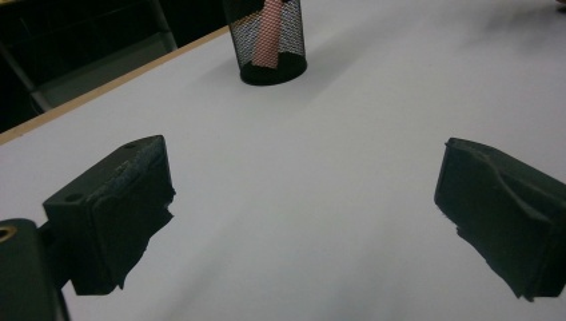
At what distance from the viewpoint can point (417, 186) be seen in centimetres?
18.6

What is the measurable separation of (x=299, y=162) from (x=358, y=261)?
9.1 cm

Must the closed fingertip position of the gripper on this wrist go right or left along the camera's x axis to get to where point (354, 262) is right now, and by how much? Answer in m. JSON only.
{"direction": "right", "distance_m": 0.028}

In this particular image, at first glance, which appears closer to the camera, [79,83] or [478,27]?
[478,27]

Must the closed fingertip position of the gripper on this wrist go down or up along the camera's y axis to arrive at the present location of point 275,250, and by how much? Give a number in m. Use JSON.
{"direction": "down", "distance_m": 0.045}

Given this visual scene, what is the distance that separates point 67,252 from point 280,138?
0.639 ft

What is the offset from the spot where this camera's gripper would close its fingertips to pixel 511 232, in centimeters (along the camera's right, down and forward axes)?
(4.1, 1.0, -4.8)

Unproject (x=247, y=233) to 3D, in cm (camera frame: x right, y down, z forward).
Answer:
(-2.1, 4.5, 17.9)

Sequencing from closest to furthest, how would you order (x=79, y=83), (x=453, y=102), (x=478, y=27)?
(x=453, y=102)
(x=478, y=27)
(x=79, y=83)

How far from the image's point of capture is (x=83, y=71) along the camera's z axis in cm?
150.6

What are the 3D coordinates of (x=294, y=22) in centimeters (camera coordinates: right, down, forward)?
(1.3, -14.5, 30.3)

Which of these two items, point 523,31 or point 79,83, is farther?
point 79,83

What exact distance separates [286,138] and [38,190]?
0.22 meters

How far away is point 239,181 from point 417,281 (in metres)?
0.13

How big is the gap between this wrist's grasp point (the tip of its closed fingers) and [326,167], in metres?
0.10

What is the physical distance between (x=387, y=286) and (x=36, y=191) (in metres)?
0.28

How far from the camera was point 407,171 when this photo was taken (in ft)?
0.65

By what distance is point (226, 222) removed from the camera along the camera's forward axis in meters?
0.19

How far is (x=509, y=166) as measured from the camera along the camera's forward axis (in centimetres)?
6.9

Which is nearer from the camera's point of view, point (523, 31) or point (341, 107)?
point (341, 107)

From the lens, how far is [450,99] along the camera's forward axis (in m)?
0.26

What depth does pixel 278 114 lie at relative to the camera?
28.1 centimetres

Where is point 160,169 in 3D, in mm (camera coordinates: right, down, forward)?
(-37, 3, 89)

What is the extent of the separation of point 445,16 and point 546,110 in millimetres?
254

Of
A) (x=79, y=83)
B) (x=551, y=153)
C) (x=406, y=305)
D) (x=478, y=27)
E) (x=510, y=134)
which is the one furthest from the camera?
(x=79, y=83)

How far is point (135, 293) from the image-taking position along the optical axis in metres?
0.16

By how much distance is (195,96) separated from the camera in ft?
1.12
